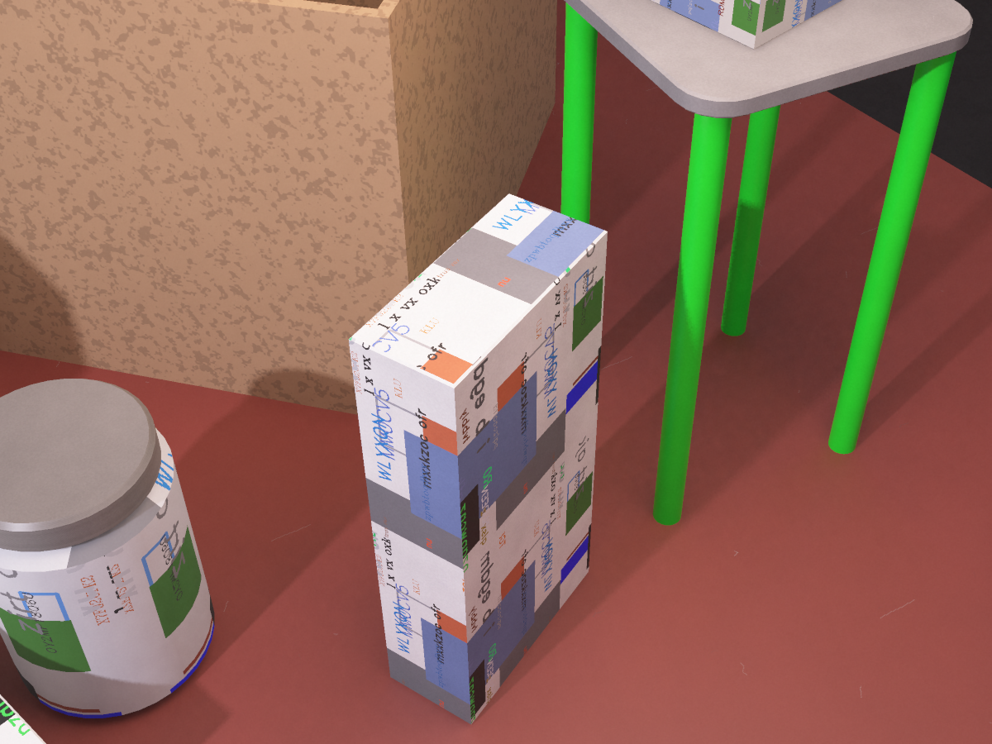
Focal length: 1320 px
What's the camera depth reading for the box at [483, 446]? No need to be exact.
=> About 429 millimetres
What's the camera depth reading for the jar at [96, 551]? No need to be exact.
=> About 462 millimetres
What's the camera depth reading for the spot at pixel [369, 281]? No need to be exact.
=> About 588 millimetres
What's the camera depth reading for the spot at pixel [526, 13]? No need to be exact.
=> About 726 millimetres
What's the camera depth reading for the spot at pixel [178, 454]? No need to be exact.
=> About 634 millimetres
